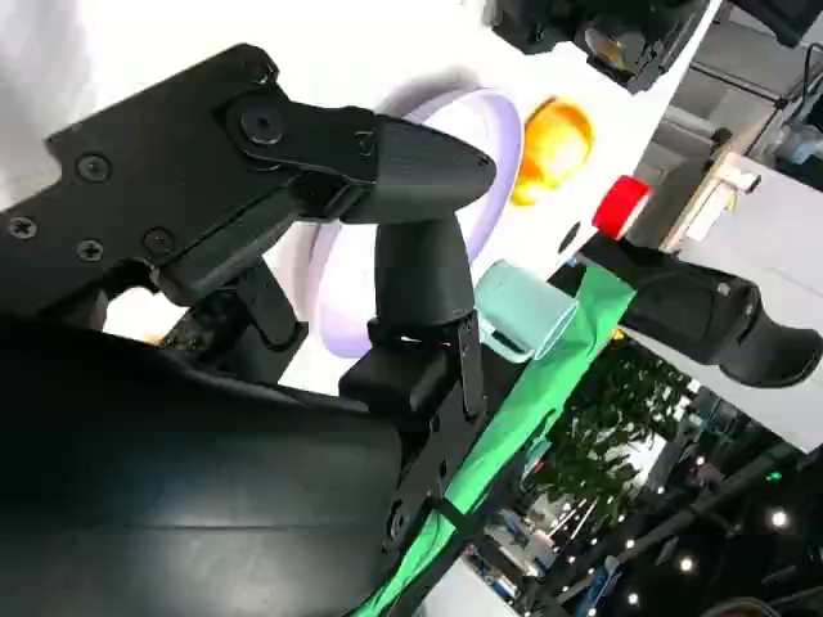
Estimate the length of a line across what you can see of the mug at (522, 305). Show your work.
True span ≈ 9.0 cm
Edges: (495, 351), (538, 279)
Span in the image = √((538 - 495)² + (351 - 279)²) = 84 px
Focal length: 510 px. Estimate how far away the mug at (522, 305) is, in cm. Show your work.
Distance from the camera = focal length · true span / span in the image = 510 · 9.0 / 84 = 54.6 cm
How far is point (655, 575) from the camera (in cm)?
443.2
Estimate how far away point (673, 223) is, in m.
1.948
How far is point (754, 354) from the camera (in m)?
1.408
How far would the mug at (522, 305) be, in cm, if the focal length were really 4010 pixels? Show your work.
Distance from the camera = focal length · true span / span in the image = 4010 · 9.0 / 84 = 429.6 cm
